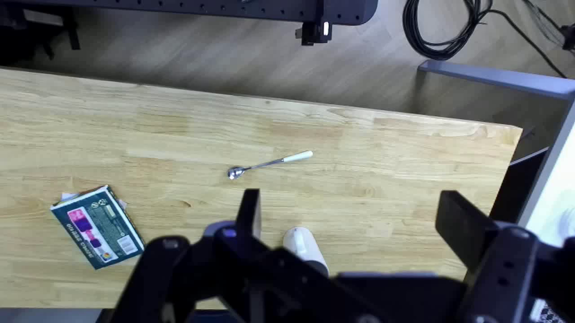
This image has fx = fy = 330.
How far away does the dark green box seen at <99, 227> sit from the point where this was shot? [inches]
25.6
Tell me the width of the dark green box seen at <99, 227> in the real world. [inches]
4.7
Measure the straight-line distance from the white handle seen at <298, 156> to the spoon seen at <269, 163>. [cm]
6.0
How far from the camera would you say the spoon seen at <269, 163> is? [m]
0.673
